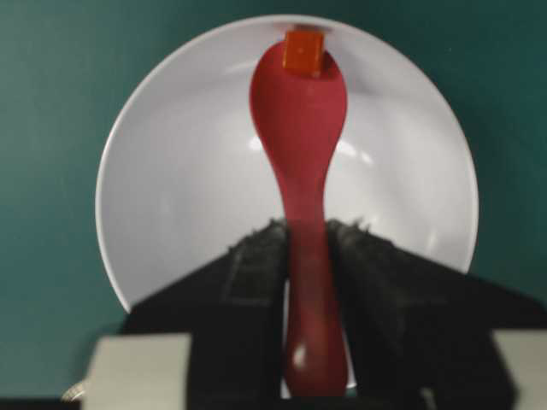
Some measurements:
What's the length of the vector from point 521,254 to the white bowl at 171,171, in millimetres? 180
How far does the camera sit from the white bowl at 171,171, in millimetres? 258
Straight-line distance, point 130,194 to point 180,239, in millimetres? 36
Please report the distance between the lens and point 71,155. Use millimetres. 292
Estimate the camera's range to point 185,56. Use millimetres. 225
How far off is point 130,194 from whoever took this picture, in millimetres? 238
Point 521,254 is how far from the camera, in millimetres? 283
